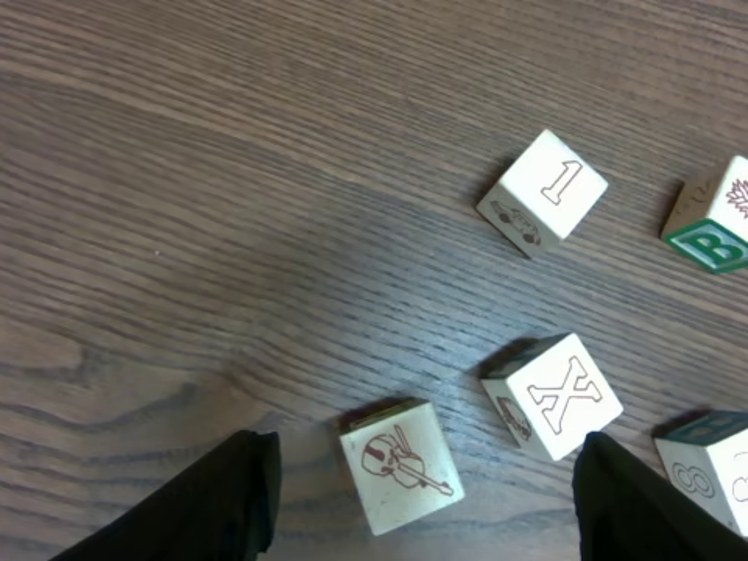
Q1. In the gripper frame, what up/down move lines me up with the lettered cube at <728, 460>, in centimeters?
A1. Down 5.5cm

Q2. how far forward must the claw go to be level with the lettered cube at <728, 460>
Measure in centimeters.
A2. 5.3cm

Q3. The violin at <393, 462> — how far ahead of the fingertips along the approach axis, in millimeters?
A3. 41mm

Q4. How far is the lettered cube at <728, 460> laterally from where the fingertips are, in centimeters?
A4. Right 10.7cm

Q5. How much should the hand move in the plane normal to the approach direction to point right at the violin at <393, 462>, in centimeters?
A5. Left 0.4cm; down 4.2cm

